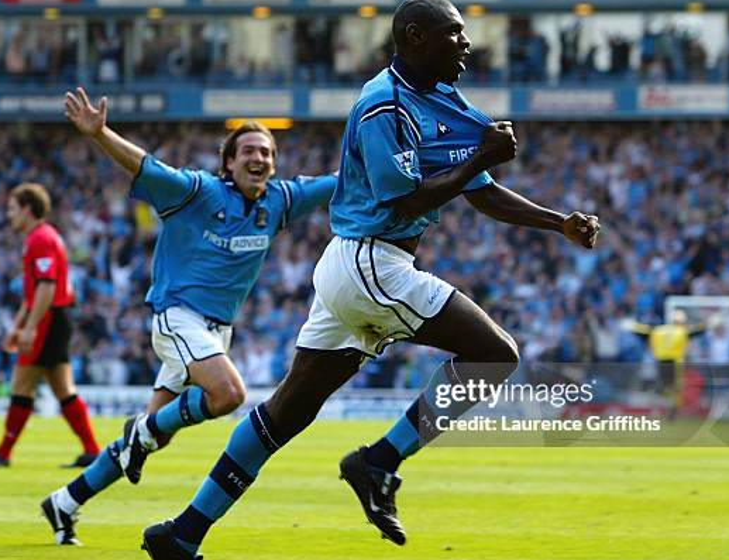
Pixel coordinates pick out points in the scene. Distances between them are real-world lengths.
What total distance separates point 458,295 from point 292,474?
1551 cm

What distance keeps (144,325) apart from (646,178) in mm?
12961

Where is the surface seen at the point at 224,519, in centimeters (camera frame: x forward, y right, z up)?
(2114, -91, -156)

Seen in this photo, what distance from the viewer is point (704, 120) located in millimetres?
74701

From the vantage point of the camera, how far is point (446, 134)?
13982 millimetres

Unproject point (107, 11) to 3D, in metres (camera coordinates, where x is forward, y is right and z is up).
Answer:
(79.43, -6.29, 6.57)

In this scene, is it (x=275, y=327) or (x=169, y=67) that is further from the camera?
(x=169, y=67)

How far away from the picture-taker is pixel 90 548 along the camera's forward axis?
17796 mm

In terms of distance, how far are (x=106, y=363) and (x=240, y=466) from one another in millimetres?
47657

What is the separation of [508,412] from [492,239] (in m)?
31.6

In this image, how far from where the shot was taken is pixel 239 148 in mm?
19499

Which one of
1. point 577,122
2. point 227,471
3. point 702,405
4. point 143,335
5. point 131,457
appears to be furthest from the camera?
point 577,122

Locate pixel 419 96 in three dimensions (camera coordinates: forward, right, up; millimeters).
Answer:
(13857, 235, 783)

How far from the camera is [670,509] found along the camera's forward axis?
22.6 m

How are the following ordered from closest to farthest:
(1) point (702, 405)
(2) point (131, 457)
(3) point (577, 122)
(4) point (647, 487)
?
(2) point (131, 457) → (4) point (647, 487) → (1) point (702, 405) → (3) point (577, 122)

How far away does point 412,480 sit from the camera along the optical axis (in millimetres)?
27980

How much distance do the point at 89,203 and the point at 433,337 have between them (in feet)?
194

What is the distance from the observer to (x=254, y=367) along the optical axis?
195 feet

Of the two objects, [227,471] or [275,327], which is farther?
[275,327]

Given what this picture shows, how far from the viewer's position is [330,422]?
5239cm

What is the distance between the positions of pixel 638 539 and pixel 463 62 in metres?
5.33

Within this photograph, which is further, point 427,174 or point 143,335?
point 143,335

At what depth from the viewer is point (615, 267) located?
63445mm
